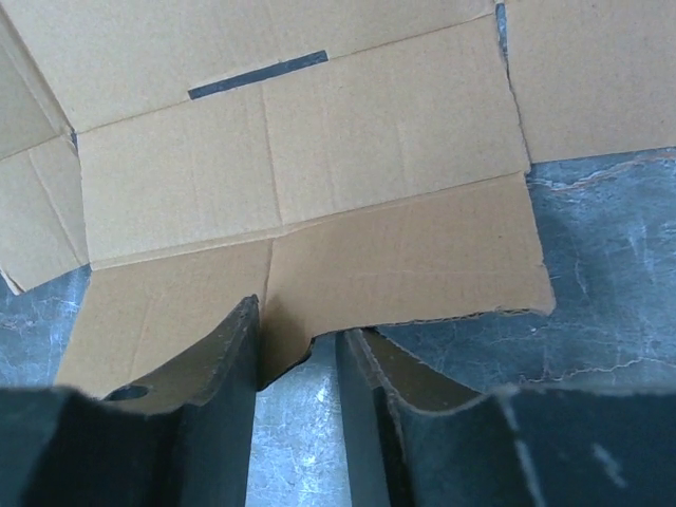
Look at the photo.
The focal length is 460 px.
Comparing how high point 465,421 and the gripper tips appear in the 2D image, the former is lower.
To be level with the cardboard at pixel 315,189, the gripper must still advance 4.3 centimetres.
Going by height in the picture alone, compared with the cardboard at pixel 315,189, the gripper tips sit lower.
